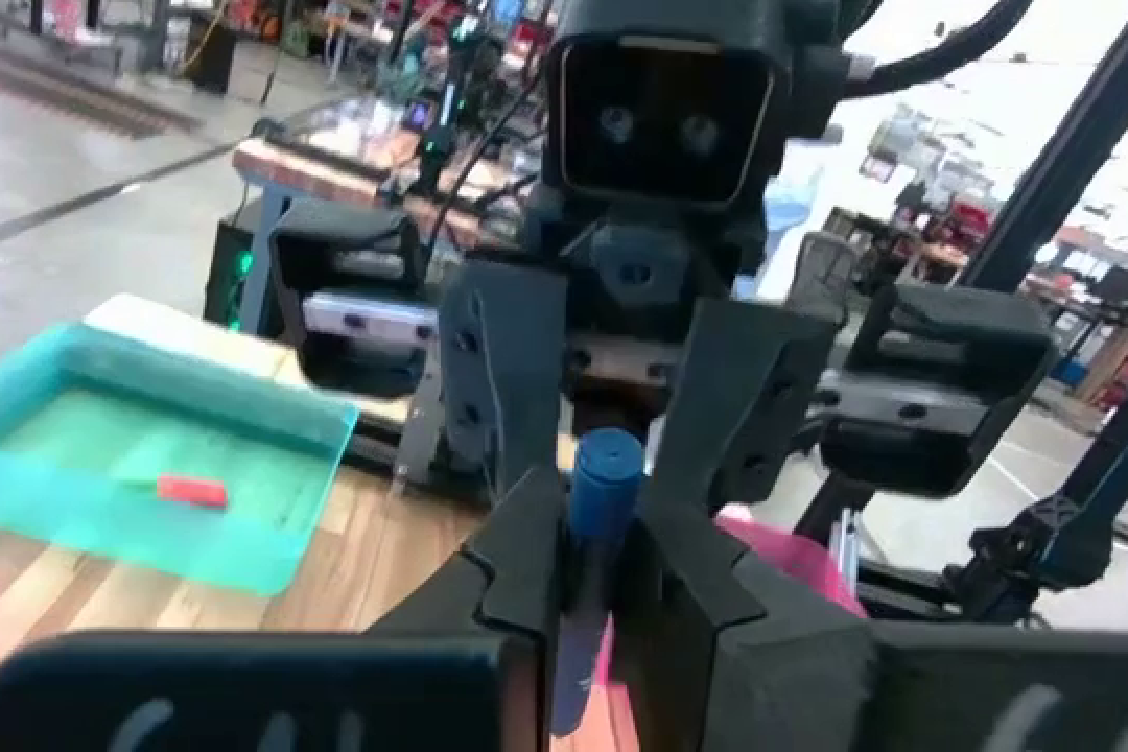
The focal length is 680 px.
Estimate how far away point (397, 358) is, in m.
0.20
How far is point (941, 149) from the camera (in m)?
4.22
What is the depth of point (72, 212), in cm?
295.6
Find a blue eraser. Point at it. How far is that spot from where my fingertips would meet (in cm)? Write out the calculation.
Where the fingertips would meet: at (591, 501), depth: about 11.0 cm
Blue eraser: at (604, 473), depth: about 8.2 cm
Ahead = object depth - fingertip depth = 8.2 - 11.0 = -2.8 cm
Right of the fingertips: about -0.1 cm
Down from the fingertips: about -0.8 cm
Distance = sqrt(ahead^2 + right^2 + down^2) = sqrt((-2.8)^2 + (-0.1)^2 + (-0.8)^2) = 2.9 cm
